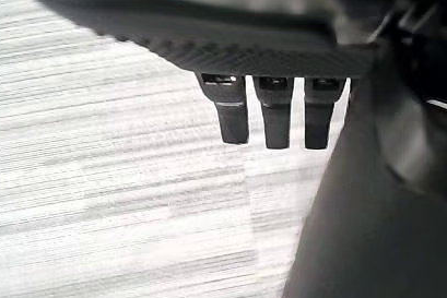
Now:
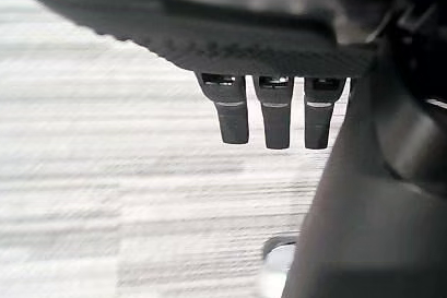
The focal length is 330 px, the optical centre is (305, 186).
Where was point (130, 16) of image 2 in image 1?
on the gripper
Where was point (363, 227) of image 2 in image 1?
on the gripper
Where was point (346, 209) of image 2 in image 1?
on the gripper
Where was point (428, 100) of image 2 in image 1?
on the gripper
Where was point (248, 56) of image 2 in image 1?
on the gripper
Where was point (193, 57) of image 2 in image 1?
on the gripper
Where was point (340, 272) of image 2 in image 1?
on the gripper
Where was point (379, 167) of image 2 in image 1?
on the gripper
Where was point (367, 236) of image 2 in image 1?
on the gripper
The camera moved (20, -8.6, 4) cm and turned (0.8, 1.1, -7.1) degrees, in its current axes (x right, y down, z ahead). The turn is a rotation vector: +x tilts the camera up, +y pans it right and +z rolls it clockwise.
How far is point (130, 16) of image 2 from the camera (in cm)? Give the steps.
In image 1: it moves with the camera, so can't triangulate
Estimated depth ≈ 5.4 cm
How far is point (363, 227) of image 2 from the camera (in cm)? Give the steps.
In image 1: it moves with the camera, so can't triangulate
Estimated depth ≈ 6.8 cm
